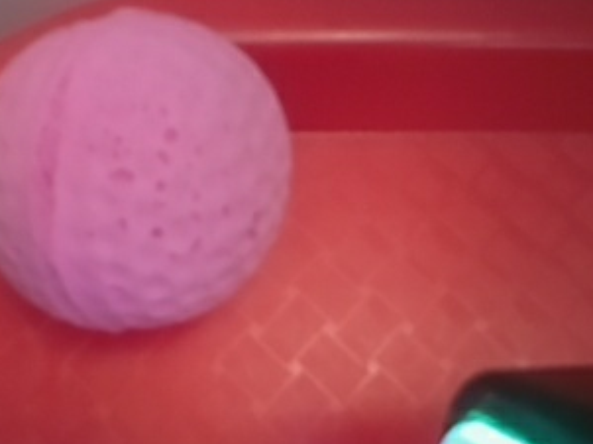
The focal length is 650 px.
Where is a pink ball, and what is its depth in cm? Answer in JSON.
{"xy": [130, 140], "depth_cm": 6.6}
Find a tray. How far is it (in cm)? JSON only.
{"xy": [548, 173], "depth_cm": 10.4}
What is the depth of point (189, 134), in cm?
6.7
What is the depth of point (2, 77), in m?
0.07
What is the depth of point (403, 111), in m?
0.10
